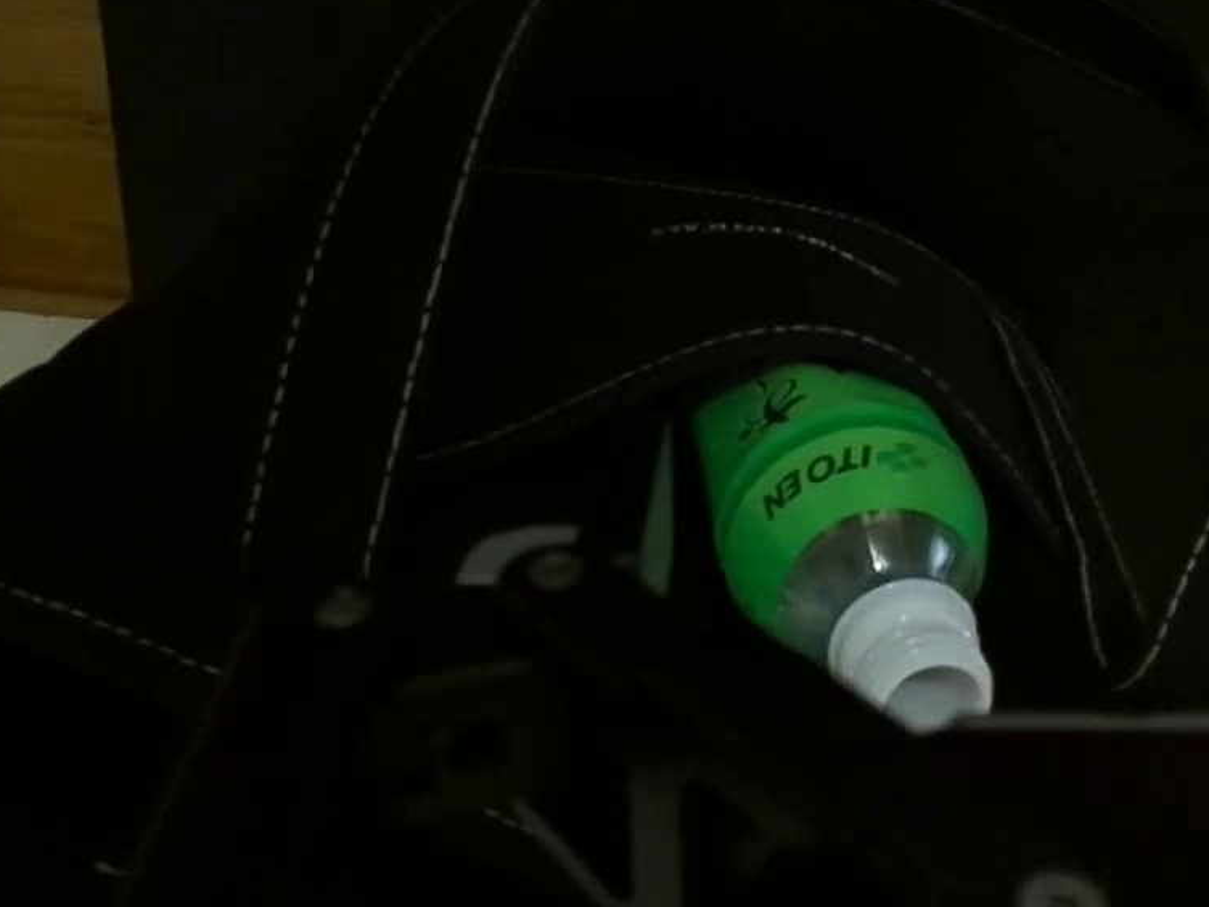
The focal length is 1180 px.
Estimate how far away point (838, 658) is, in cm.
23.7
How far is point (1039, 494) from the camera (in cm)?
32.2
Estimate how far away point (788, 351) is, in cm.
29.4
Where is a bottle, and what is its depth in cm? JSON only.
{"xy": [848, 502], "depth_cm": 25.2}
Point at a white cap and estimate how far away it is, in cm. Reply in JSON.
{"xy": [904, 644], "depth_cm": 22.7}
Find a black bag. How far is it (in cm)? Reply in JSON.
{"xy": [775, 137], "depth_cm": 49.3}
